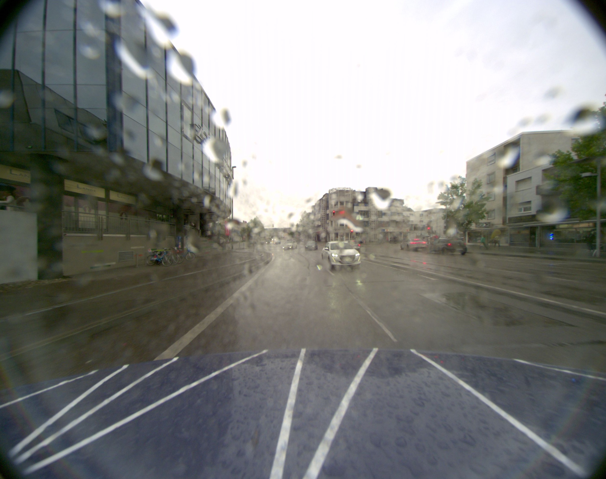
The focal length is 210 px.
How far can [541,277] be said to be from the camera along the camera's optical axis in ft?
28.6

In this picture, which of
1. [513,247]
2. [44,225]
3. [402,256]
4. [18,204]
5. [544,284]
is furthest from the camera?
[513,247]

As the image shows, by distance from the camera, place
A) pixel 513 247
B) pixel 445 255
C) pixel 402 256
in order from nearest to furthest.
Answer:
pixel 445 255 → pixel 402 256 → pixel 513 247

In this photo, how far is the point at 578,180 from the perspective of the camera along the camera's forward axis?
14.4 meters

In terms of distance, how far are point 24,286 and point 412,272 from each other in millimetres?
15404

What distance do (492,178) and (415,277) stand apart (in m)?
35.0

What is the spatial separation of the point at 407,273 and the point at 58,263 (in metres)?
15.0

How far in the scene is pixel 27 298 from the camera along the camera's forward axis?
651 cm

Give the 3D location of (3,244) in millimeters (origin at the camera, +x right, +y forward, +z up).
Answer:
(-10413, 7373, -90)

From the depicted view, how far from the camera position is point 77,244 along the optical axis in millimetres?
9847

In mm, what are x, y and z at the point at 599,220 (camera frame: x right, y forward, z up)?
(21001, 15141, 1524)

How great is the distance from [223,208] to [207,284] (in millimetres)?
15812

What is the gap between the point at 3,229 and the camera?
7.37m

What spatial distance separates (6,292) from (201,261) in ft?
32.7

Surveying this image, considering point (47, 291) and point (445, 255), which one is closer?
point (47, 291)

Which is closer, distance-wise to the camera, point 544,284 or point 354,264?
point 544,284

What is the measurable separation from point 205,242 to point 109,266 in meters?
13.1

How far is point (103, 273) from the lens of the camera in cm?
1062

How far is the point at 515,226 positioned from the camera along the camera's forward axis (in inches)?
1025

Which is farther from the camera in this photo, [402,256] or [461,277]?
[402,256]

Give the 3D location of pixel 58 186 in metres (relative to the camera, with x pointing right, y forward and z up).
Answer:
(-10.16, 8.81, 2.27)

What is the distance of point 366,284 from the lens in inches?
310

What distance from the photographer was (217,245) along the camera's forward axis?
25.6 m
